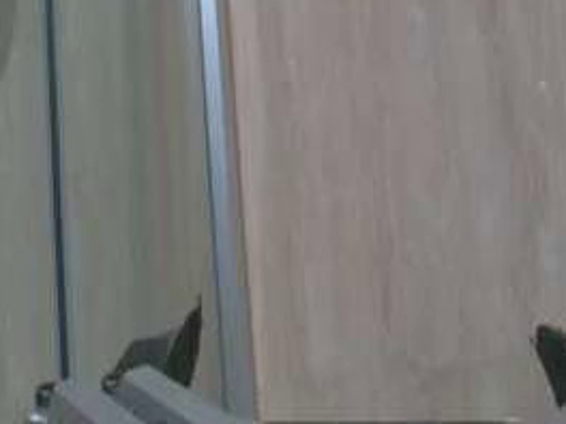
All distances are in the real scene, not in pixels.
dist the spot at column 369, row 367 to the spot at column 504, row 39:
36.7 centimeters.
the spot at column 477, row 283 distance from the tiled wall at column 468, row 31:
25.1 centimeters.
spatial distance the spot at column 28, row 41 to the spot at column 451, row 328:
56.4 centimeters.
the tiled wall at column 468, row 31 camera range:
90.4 centimeters.
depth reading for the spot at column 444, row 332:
88.5 centimeters.
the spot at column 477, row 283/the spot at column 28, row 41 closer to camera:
The spot at column 28, row 41.
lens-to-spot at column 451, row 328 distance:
88.4 centimeters.
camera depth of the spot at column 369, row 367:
90.1 centimeters.
